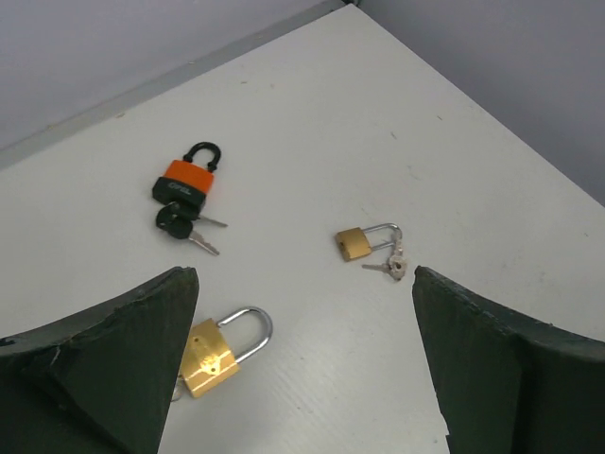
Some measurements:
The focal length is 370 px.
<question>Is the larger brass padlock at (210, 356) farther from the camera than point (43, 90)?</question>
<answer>no</answer>
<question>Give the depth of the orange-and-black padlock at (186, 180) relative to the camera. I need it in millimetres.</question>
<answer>338</answer>
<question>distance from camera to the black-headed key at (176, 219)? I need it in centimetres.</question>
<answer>31.8</answer>
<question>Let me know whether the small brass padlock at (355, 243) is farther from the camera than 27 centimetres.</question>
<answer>yes</answer>
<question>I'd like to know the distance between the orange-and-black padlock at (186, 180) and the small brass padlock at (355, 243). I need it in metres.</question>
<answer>0.170</answer>
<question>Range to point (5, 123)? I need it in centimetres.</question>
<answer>32.7</answer>
